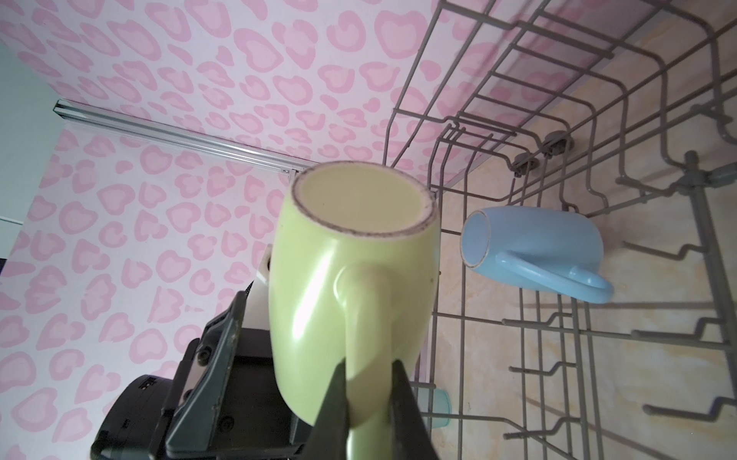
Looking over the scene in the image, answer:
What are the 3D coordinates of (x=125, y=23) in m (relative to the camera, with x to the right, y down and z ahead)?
(-0.386, -0.313, 0.411)

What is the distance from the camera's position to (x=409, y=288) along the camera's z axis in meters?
0.089

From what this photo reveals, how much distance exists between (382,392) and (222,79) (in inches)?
23.16

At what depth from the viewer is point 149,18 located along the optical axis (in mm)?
397

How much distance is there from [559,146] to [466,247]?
0.616 feet

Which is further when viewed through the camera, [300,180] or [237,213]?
[237,213]

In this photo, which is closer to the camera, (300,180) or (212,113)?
(300,180)

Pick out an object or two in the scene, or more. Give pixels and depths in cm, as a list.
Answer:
- glossy pale-yellow mug [311,286]: 8.5 cm

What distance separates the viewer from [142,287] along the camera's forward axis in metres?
0.587

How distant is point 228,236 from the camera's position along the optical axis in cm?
65.0

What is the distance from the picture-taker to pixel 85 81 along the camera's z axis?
54.2cm

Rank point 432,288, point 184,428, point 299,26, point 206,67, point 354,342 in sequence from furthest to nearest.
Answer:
point 206,67, point 299,26, point 184,428, point 432,288, point 354,342

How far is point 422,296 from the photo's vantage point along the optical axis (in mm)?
94

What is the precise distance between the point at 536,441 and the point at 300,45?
0.603 metres

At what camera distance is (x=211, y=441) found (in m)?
0.135

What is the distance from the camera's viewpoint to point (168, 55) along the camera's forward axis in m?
0.455

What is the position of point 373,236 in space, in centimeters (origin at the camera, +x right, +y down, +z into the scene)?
(0.2, 0.1, 8.2)

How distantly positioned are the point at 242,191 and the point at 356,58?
0.443 m
